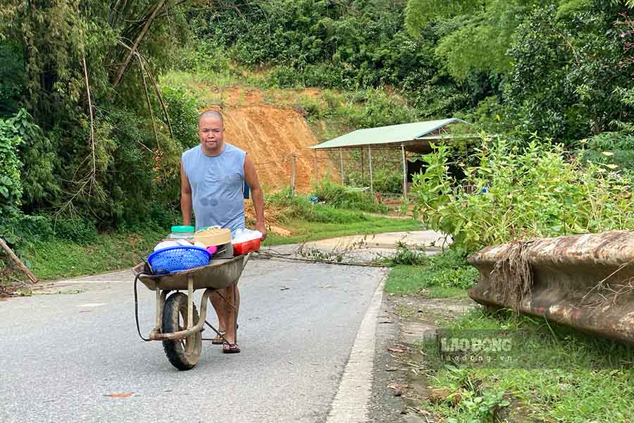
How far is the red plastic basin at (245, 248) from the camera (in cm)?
623.8
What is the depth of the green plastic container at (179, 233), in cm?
596.9
